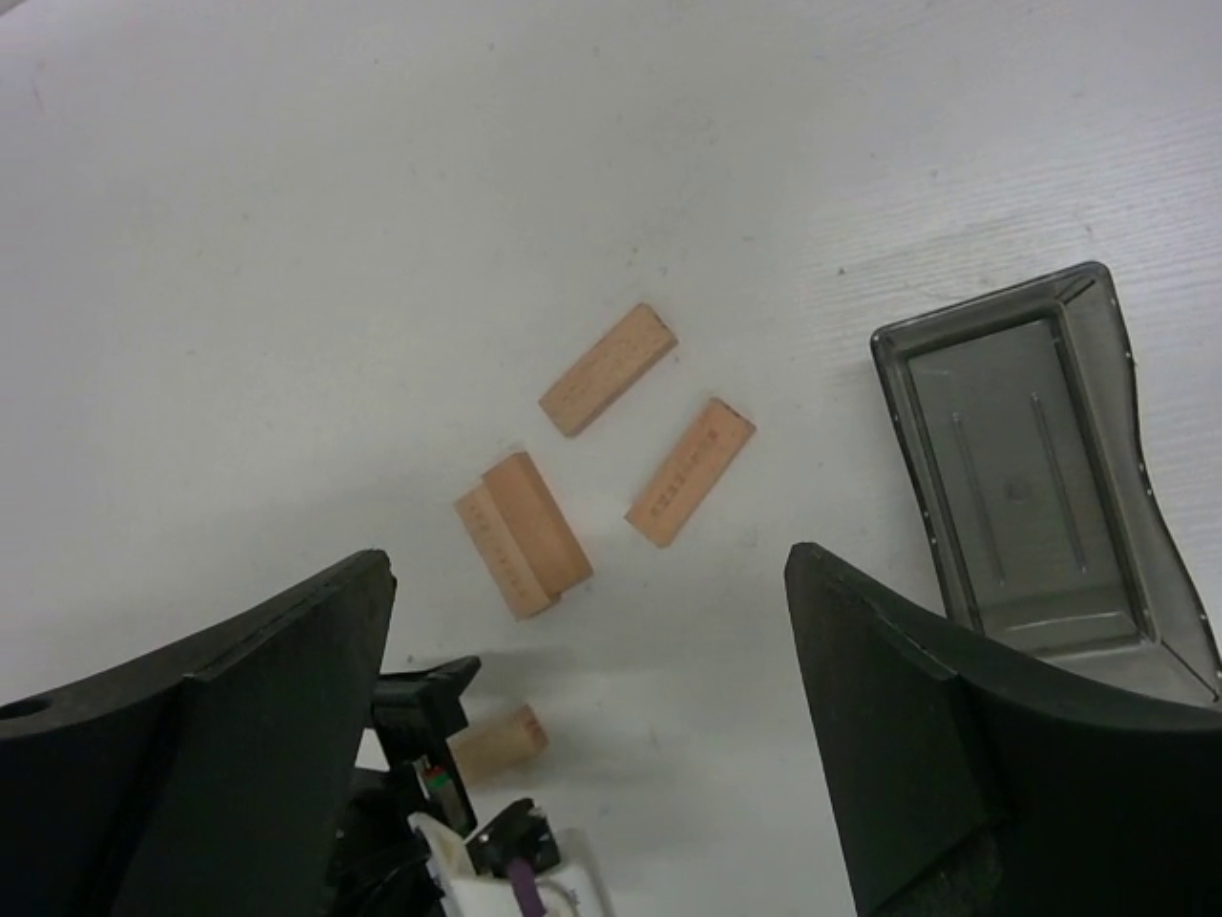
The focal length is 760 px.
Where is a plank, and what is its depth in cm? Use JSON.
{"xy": [715, 438], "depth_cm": 35.8}
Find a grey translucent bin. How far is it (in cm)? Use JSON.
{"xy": [1012, 383], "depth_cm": 32.1}
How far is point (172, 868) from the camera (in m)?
0.076
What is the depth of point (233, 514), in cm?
49.6
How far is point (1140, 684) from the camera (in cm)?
31.3
